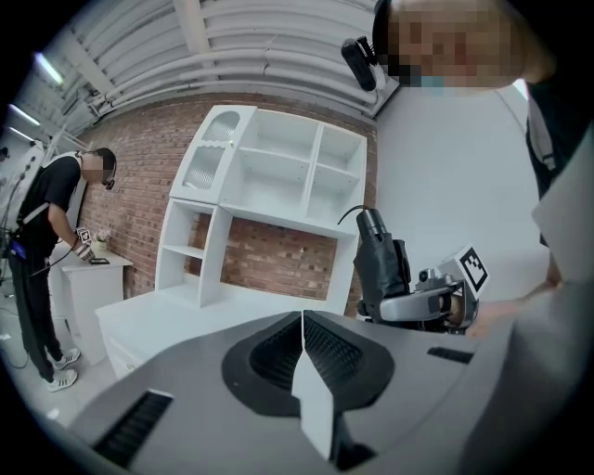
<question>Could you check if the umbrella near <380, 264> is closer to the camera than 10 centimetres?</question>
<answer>nope</answer>
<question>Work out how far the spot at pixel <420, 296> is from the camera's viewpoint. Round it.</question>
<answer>around 11 centimetres</answer>
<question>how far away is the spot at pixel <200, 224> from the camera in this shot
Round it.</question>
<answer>around 86 centimetres</answer>
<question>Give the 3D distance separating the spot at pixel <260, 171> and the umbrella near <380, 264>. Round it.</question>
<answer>around 88 centimetres</answer>
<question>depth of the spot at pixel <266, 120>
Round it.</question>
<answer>around 72 centimetres</answer>
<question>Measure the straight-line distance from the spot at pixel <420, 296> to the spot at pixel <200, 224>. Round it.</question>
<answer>around 111 centimetres</answer>
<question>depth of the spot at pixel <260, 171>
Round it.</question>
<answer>around 82 centimetres</answer>
